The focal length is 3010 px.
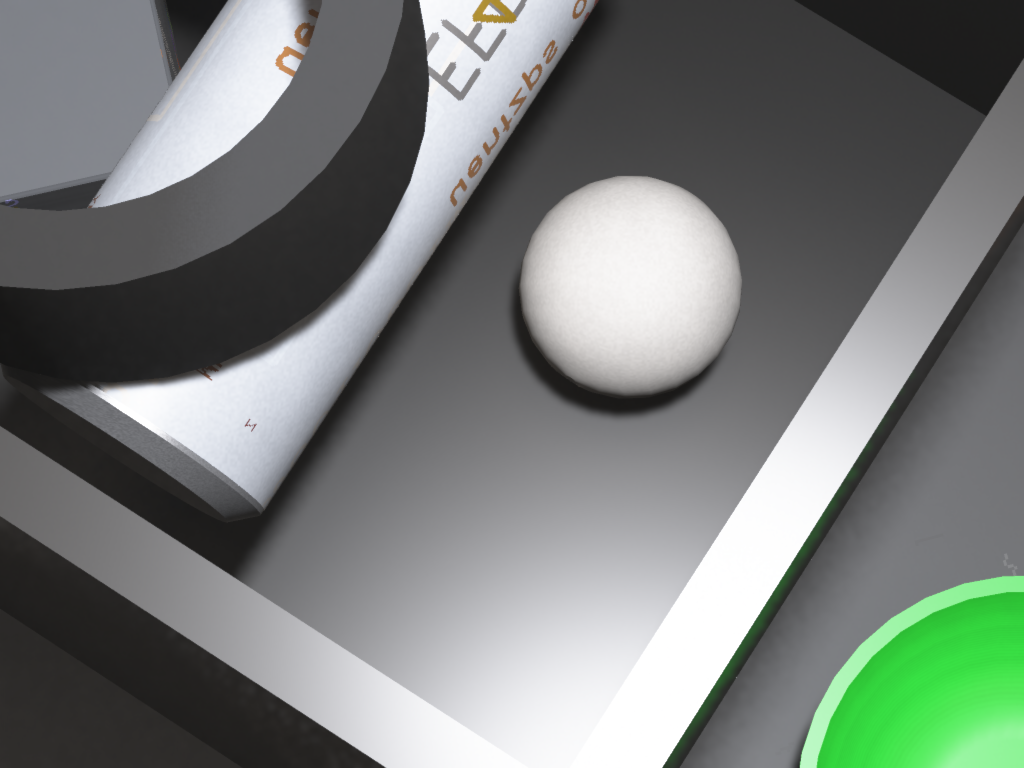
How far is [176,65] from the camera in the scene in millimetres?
585

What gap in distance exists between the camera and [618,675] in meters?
0.584

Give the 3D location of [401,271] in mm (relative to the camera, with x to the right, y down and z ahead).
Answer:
(-19, -19, 505)

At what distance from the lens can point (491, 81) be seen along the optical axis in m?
0.503

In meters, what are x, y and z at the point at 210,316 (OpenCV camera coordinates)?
(-0.046, -0.010, 0.456)

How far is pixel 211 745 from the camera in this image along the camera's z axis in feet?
1.890

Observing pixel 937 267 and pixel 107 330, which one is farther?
pixel 107 330

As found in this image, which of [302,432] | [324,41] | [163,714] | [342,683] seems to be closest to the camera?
[342,683]

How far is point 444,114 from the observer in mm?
499

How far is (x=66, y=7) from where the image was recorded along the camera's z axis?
539 mm

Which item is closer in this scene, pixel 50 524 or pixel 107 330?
pixel 50 524

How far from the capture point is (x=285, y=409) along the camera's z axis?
0.495 metres

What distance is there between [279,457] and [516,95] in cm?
7.3

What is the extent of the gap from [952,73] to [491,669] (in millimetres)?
150

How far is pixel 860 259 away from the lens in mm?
603

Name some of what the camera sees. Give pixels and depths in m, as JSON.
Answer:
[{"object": "ball", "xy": [630, 287], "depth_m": 0.559}]

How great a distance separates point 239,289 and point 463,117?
0.067m

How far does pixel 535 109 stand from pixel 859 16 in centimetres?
6.8
